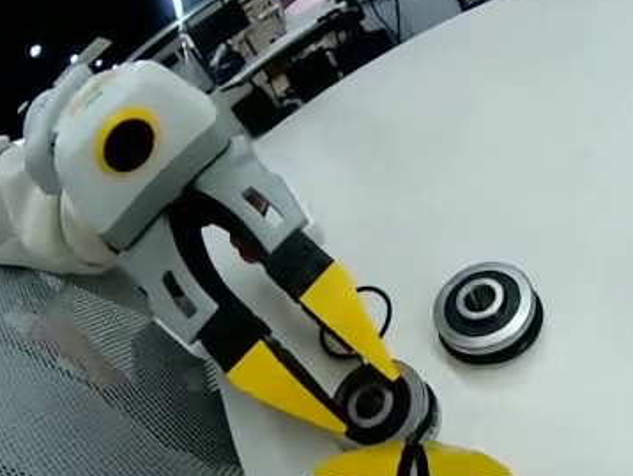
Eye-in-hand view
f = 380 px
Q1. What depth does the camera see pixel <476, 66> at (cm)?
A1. Approx. 35.7 cm

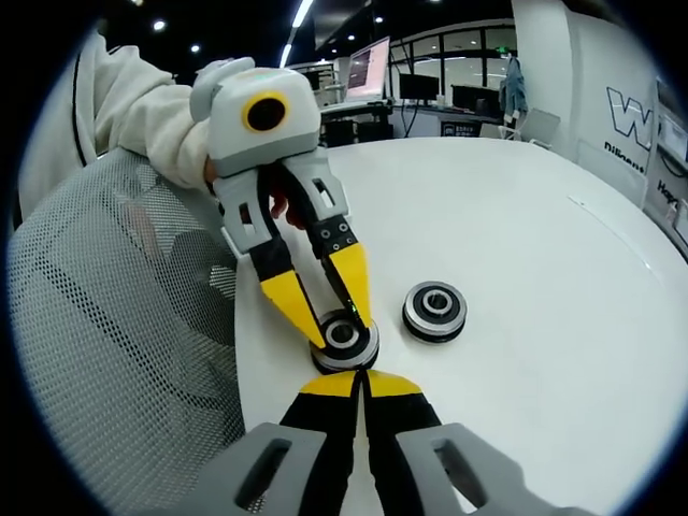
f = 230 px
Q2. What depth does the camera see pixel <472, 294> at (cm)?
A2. Approx. 16.2 cm

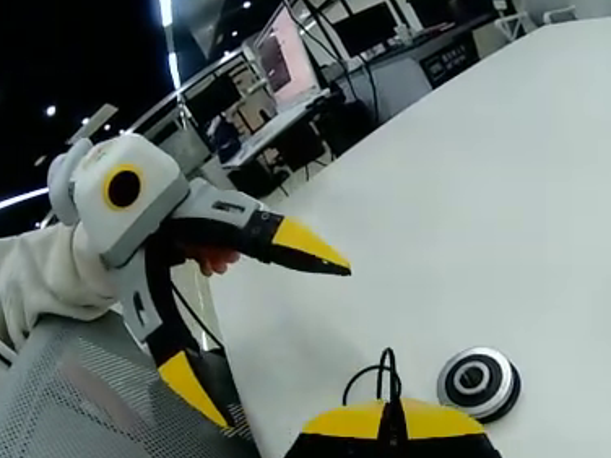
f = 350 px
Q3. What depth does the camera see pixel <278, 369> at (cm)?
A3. Approx. 28.1 cm

